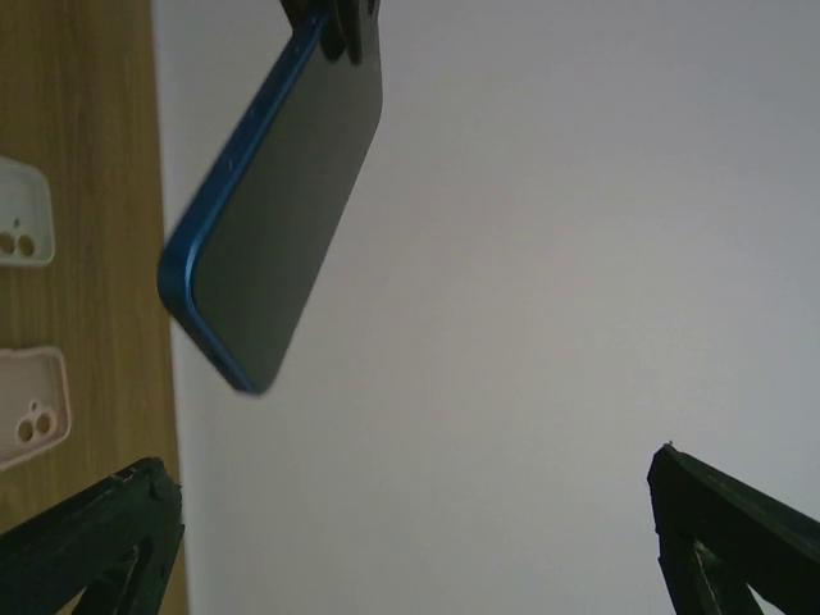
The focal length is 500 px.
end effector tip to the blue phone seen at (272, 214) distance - 2.8 inches
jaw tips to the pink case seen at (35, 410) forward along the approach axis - 9.1 inches
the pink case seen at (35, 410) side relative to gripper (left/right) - Left
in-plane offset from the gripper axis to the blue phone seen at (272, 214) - 1.4 inches to the left, then 1.5 inches up
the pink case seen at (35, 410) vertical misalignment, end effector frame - 6.4 inches down
